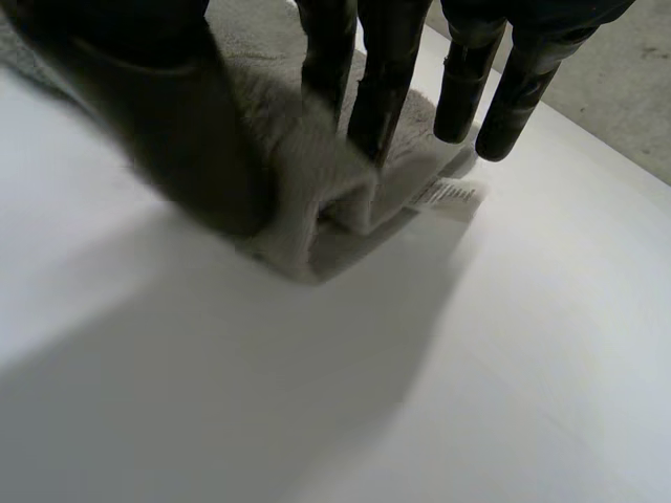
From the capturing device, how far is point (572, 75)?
538mm

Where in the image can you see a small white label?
(450, 195)

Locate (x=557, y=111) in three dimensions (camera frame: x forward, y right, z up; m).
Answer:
(0.563, 0.310, 0.188)

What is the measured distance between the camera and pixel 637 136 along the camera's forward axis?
1.731ft

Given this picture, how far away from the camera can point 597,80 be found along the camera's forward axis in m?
0.527

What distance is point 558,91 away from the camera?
55.4 cm

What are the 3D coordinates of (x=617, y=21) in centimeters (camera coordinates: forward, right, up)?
(49.5, 34.5, 27.4)

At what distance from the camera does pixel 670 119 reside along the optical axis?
19.91 inches

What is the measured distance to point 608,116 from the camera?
1.759 feet

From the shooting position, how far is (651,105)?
0.509 metres

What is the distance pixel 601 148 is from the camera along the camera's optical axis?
1.664 ft

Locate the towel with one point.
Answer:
[316,167]
